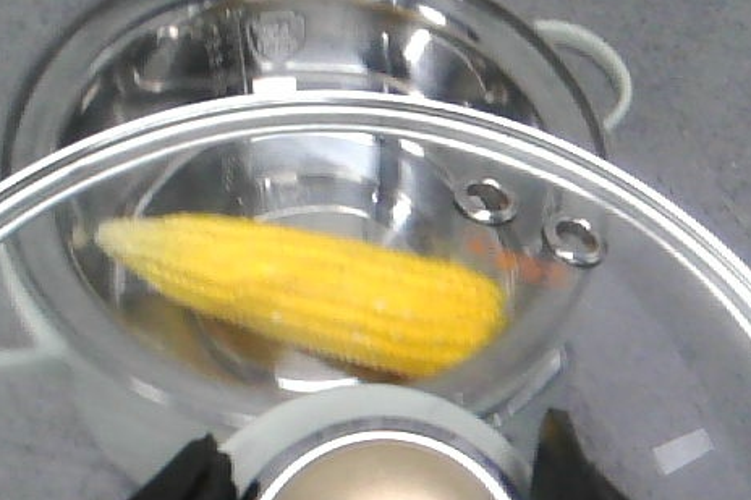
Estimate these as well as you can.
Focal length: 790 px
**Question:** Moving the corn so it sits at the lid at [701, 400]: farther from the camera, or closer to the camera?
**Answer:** farther

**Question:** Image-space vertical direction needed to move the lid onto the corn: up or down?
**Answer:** up

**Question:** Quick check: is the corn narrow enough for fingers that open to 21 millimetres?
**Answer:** No.

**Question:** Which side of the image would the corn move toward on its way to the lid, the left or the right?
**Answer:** right

